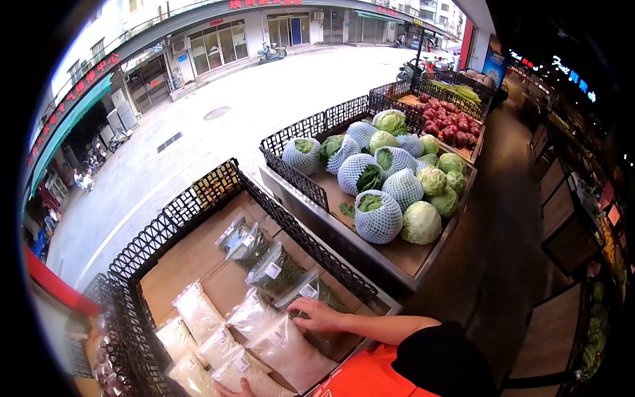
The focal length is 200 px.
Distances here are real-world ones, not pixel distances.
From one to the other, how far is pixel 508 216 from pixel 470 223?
552 mm

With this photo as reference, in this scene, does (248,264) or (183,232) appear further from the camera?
(183,232)

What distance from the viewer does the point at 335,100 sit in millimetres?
3206

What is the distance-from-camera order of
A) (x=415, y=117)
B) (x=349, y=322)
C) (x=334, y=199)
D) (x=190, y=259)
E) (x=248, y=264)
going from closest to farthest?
(x=349, y=322) → (x=248, y=264) → (x=190, y=259) → (x=334, y=199) → (x=415, y=117)

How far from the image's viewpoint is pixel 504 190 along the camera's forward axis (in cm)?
149.2

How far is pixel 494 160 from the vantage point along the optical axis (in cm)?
173.7

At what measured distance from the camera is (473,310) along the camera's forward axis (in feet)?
3.358

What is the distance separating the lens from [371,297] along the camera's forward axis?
0.553 meters

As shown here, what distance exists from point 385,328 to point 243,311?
14.94 inches

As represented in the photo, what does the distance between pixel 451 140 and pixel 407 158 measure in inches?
20.61

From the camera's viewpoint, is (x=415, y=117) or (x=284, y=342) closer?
(x=284, y=342)

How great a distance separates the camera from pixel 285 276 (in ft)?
1.633

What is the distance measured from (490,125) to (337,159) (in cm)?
258.5

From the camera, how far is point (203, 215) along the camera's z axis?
0.676 meters

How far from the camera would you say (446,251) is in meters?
1.266

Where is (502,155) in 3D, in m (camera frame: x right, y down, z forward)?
(2.093, -0.703, 1.747)

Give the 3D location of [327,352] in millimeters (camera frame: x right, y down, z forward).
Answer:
(-8, 360, 435)

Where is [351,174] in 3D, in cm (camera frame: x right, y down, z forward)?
(7.0, -13.6, 70.7)

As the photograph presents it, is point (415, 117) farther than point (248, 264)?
Yes

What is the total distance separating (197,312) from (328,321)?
0.389m

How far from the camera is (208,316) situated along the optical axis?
0.449 metres

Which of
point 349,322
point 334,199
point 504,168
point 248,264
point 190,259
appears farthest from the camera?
point 504,168

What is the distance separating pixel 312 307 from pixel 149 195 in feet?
9.076
